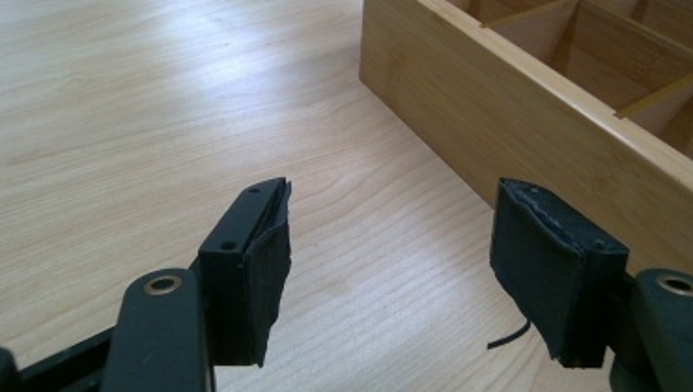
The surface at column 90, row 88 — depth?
0.259 meters
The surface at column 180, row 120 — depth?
0.244 meters
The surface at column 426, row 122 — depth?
0.225 meters
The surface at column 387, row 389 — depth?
0.153 meters
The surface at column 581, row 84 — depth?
0.220 meters
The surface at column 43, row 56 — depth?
0.280 meters
